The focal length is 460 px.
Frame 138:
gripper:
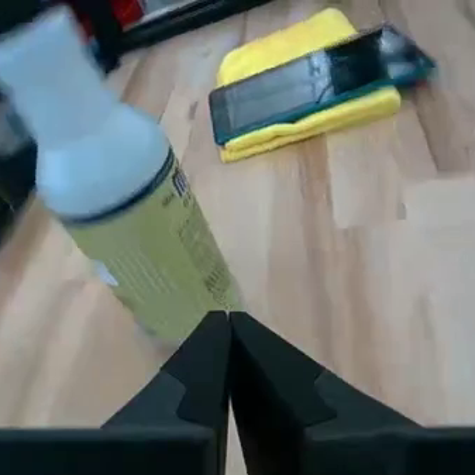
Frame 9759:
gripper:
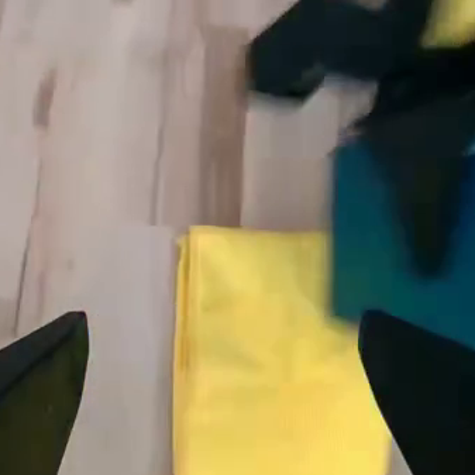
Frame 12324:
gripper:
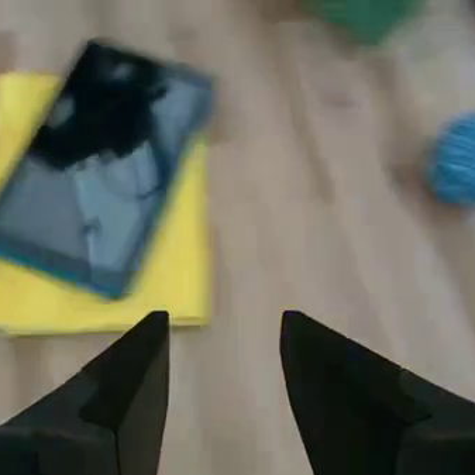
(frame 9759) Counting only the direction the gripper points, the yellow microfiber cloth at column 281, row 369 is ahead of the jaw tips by 13.2 cm.
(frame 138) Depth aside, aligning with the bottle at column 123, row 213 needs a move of 3.8 cm left and 0.4 cm up.
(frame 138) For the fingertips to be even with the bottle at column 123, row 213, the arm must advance 9.2 cm.
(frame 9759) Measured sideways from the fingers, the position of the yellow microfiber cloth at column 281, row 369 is 4.3 cm right.
